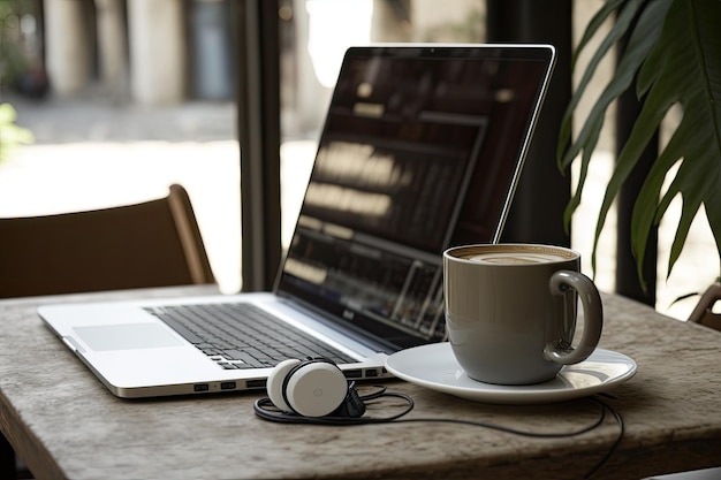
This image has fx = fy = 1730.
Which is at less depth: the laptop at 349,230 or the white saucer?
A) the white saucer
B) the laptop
A)
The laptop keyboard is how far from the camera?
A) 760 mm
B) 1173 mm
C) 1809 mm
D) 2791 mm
B)
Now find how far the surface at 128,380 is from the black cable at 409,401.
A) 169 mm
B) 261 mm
A)
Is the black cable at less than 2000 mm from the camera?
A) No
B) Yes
B)
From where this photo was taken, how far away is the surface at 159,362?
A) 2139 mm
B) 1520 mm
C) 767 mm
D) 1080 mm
D)
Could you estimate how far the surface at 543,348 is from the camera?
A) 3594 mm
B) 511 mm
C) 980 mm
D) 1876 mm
C)
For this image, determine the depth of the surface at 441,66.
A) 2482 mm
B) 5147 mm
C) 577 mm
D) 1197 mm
D)
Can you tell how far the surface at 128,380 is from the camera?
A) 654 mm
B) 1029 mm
B)
